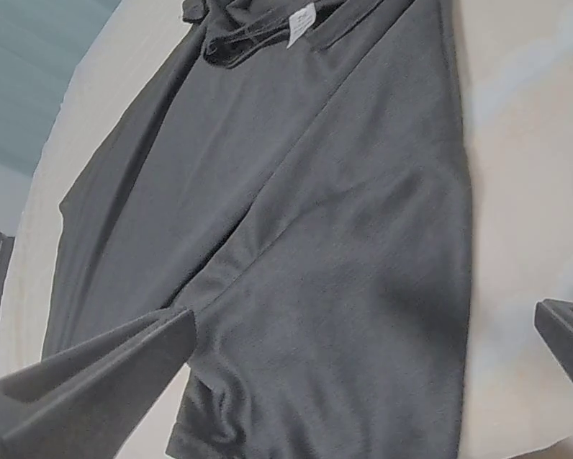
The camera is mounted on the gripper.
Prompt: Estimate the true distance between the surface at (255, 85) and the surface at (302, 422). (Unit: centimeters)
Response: Somewhere around 21.0 centimetres.

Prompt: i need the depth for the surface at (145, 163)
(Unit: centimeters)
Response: That's 37.4 centimetres.

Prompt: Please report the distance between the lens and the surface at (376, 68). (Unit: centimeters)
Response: Roughly 16.1 centimetres from the viewpoint.

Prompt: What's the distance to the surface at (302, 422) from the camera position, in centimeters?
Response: 16.3 centimetres from the camera.

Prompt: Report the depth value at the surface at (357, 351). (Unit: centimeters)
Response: It's 14.6 centimetres away.

